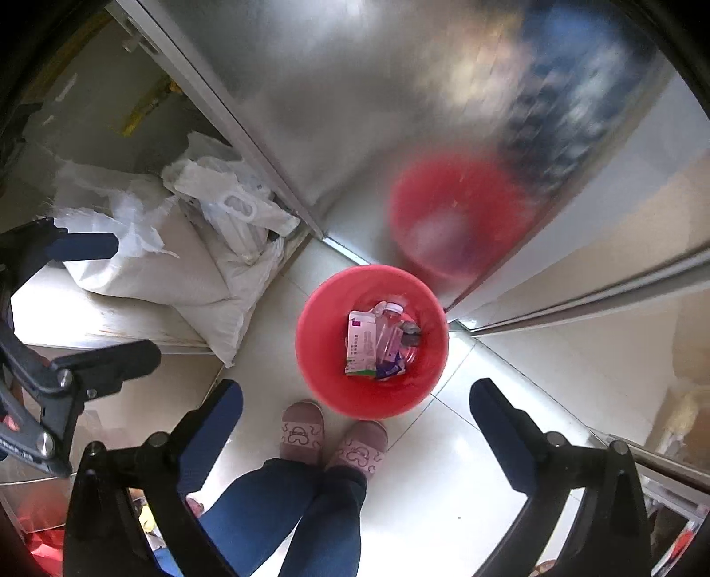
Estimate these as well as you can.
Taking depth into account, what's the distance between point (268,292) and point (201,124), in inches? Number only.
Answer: 17.5
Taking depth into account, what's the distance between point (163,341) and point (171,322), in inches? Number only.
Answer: 1.9
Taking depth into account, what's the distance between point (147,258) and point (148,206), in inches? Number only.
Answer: 3.4
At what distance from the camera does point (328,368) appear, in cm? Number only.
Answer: 45.6
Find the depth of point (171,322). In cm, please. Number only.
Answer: 44.6
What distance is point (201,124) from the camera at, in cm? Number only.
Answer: 30.3
